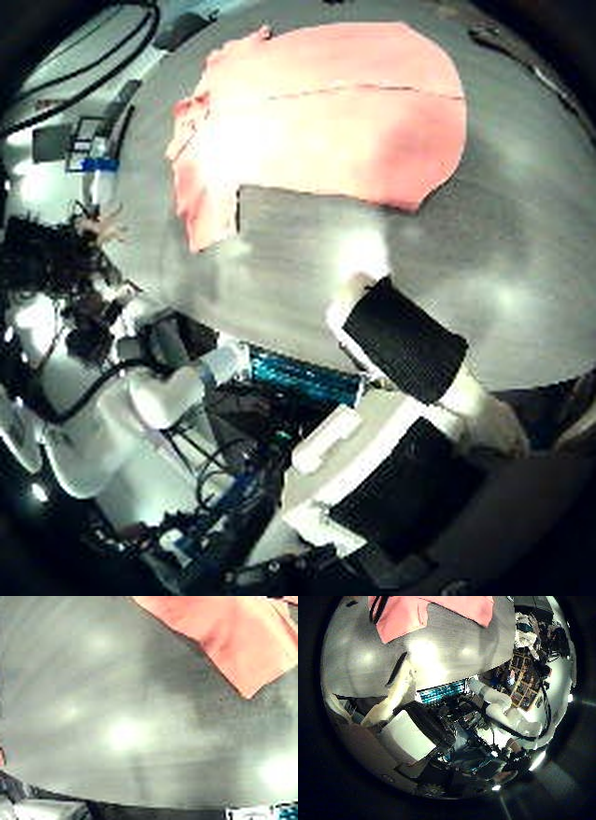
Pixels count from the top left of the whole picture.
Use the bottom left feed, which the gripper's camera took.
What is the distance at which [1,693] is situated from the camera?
0.528 metres

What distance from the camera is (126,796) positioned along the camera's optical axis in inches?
12.12

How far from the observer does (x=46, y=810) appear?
3.884 feet

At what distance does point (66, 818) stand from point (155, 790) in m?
1.336

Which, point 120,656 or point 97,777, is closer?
point 120,656

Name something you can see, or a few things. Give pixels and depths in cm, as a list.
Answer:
- table (126,734): 29.6 cm

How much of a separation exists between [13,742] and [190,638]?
0.761 metres

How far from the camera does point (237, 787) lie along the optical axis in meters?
0.223

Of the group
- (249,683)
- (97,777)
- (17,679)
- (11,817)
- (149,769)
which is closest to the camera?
(249,683)

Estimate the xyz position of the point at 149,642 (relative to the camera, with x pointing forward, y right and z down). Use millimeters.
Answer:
(268, 2, -113)

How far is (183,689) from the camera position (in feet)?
0.829

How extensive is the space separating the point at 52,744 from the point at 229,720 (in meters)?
0.450

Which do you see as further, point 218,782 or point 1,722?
point 1,722

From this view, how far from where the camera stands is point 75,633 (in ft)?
1.073

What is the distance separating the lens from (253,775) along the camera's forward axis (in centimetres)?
21.3

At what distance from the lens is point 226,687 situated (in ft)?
0.752

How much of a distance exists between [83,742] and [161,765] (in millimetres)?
198

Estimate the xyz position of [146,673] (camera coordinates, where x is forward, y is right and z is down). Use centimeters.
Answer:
(27.3, -0.3, -6.0)
